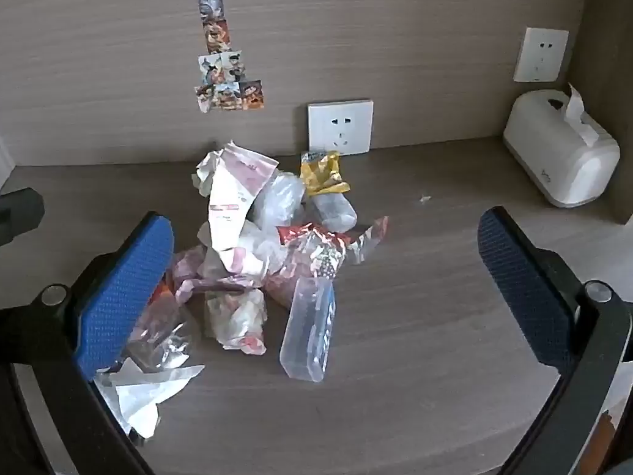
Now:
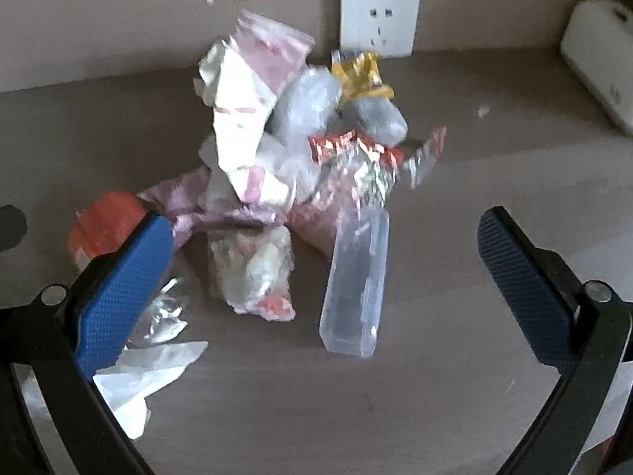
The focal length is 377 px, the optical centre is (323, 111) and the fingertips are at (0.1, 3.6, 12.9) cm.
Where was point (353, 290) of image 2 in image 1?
[303, 333]
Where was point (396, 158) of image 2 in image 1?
[343, 241]
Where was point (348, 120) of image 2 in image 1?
[310, 212]
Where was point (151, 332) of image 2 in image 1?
[162, 361]
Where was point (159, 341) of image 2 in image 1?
[169, 367]
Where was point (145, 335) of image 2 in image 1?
[158, 364]
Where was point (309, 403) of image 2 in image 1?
[275, 412]
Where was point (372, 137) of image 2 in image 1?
[326, 226]
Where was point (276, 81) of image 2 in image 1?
[253, 186]
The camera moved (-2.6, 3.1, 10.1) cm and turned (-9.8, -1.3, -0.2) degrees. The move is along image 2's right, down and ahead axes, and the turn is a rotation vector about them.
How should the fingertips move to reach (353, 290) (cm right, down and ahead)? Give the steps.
Match in image 1: (303, 333)
Lens distortion: too large to triangulate
Depth by eye ≈ 18.7 cm
Right of the camera ≈ 1.6 cm
Down from the camera ≈ 9.6 cm
Offset = (right, down, depth) - fingertips = (1.6, 9.6, 18.7) - (0.1, 3.6, 12.9) = (1.5, 6.0, 5.8) cm
Between the fingers? no
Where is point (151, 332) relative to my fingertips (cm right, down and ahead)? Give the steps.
Match in image 1: (162, 361)
Lens distortion: too large to triangulate
Depth by eye ≈ 19.7 cm
Right of the camera ≈ -11.3 cm
Down from the camera ≈ 14.4 cm
Offset = (right, down, depth) - fingertips = (-11.3, 14.4, 19.7) - (0.1, 3.6, 12.9) = (-11.4, 10.8, 6.8) cm
Between the fingers? no
